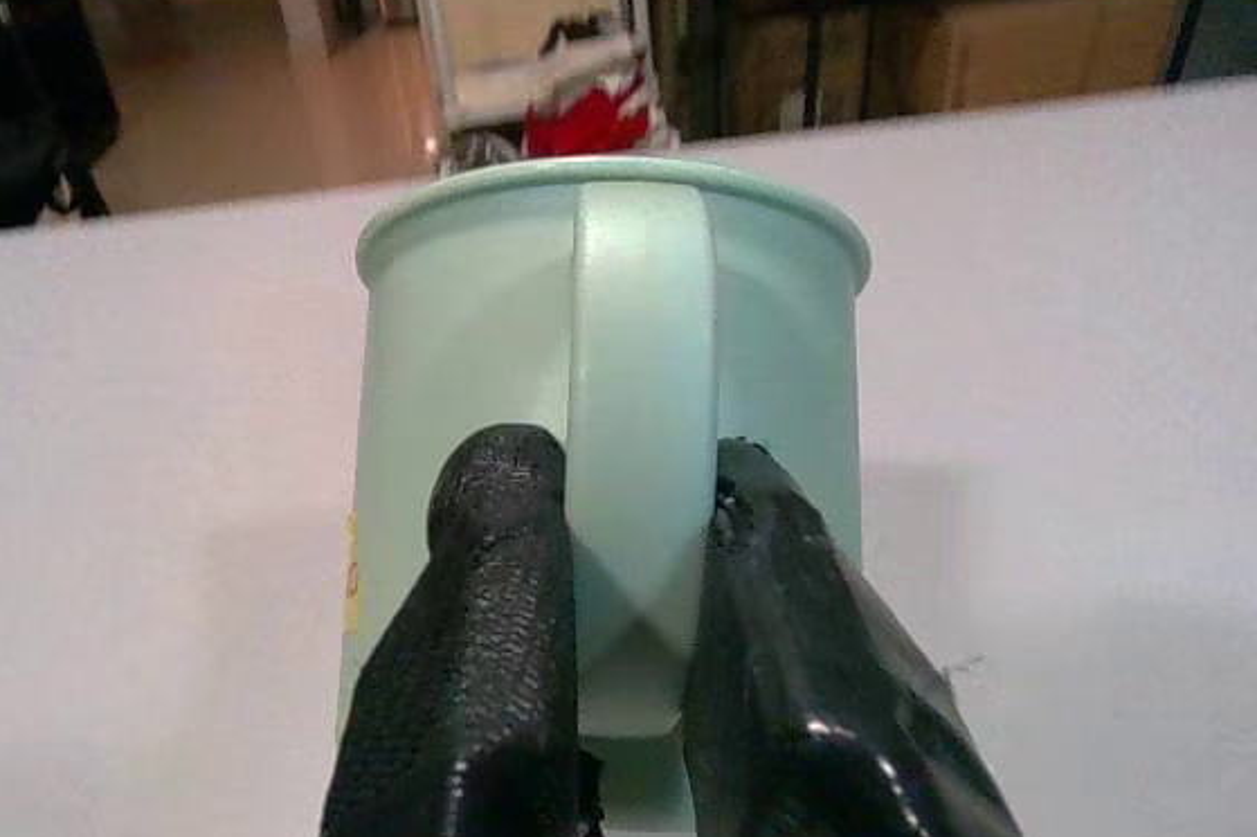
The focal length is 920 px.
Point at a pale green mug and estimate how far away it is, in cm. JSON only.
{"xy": [644, 309], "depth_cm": 8.7}
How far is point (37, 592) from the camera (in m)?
0.28
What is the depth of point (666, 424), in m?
0.08
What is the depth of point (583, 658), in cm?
8.3
